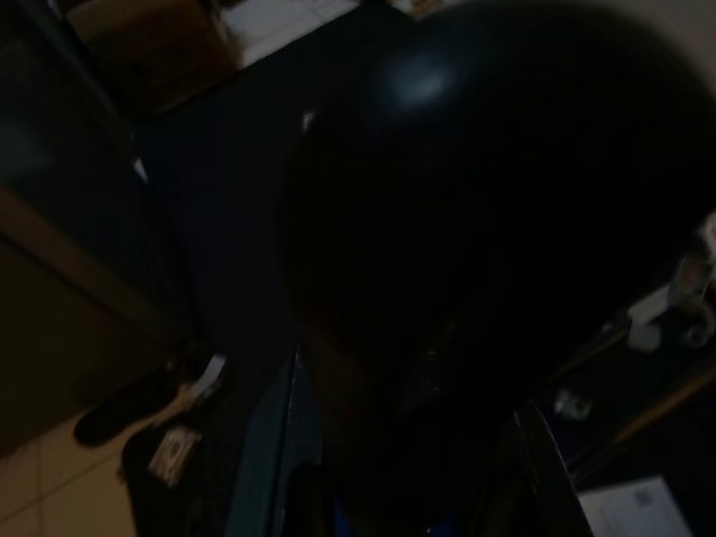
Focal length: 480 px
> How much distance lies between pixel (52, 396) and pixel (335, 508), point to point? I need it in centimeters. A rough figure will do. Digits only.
101
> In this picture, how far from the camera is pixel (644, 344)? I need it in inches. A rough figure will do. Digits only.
29
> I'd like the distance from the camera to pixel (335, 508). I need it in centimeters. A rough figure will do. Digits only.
7
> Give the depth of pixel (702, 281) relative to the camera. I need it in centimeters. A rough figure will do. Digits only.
74
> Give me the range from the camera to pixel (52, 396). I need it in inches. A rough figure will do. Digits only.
34
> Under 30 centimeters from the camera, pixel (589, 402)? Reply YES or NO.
NO
